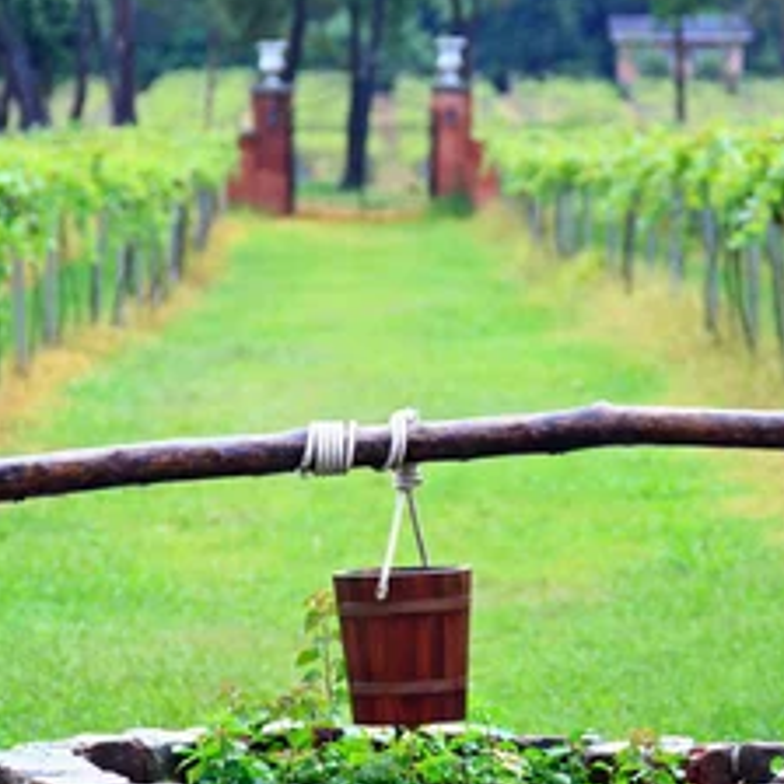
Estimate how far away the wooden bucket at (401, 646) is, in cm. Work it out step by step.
Edge pixels: (401, 566), (401, 726)
Real size ≈ 33.9 cm
Size in the image = 726 - 566 = 160 px
Focal length ≈ 3260 px
Distance from the camera = focal length * real size / size in the image = 3260 * 33.9 / 160 = 690.7 cm
